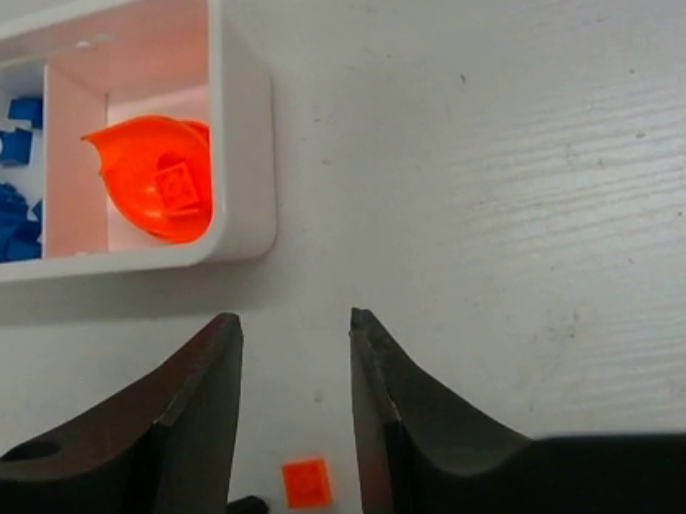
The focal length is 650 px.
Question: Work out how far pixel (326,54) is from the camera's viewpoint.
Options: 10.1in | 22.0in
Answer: 10.1in

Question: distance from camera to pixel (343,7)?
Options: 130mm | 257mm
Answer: 257mm

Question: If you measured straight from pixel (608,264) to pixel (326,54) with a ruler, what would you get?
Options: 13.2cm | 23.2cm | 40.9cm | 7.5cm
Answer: 13.2cm

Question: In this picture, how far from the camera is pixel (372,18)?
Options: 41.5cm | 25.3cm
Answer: 25.3cm

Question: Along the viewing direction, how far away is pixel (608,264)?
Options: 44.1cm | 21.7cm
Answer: 21.7cm

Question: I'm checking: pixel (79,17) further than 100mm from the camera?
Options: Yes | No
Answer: Yes

